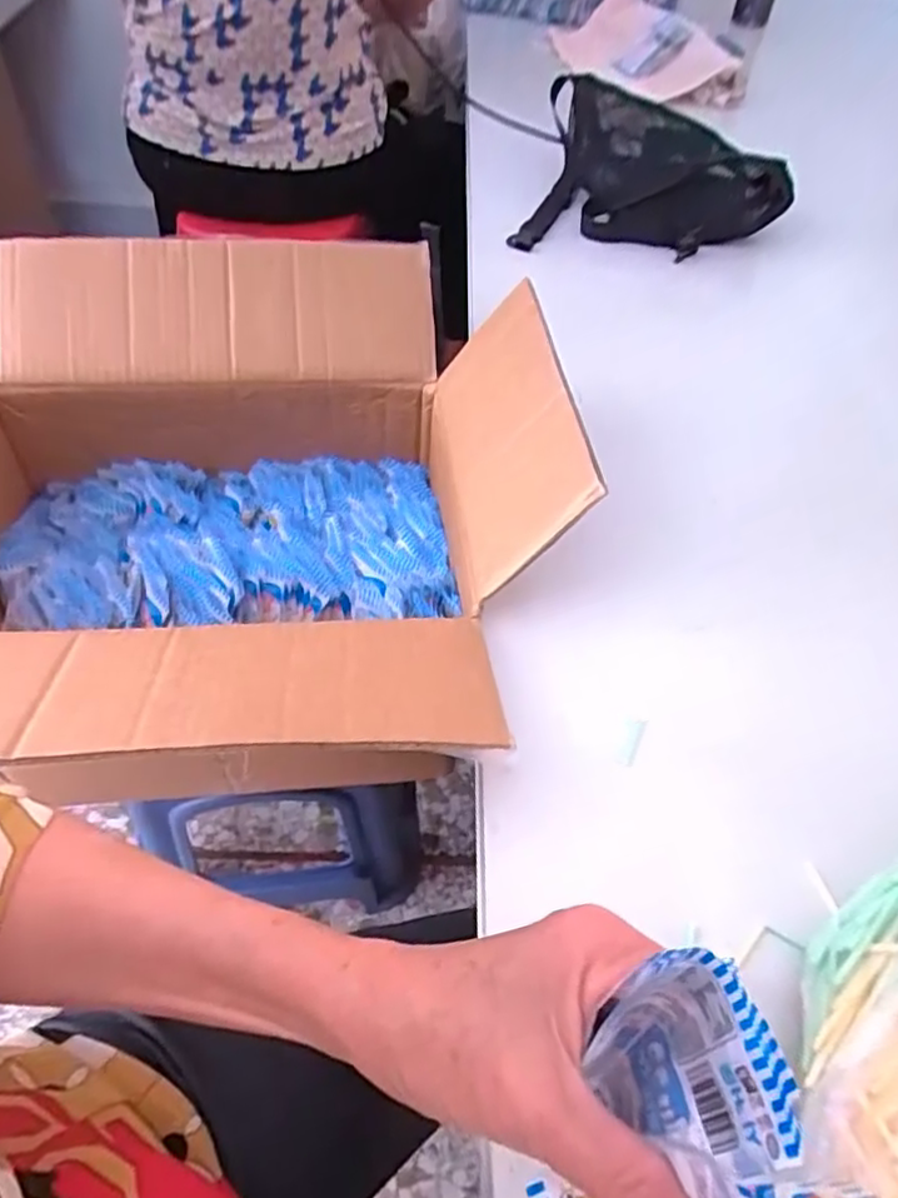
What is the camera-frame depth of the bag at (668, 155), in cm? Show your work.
Opposite edges: (543, 199), (794, 198)
Real span across the view ≈ 28.6 cm
Span in the image = sqrt((794 - 543)^2 + (199 - 198)^2) = 251 px
Focal length ≈ 750 px
Depth = focal length * real span / span in the image = 750 * 28.6 / 251 = 85.5 cm
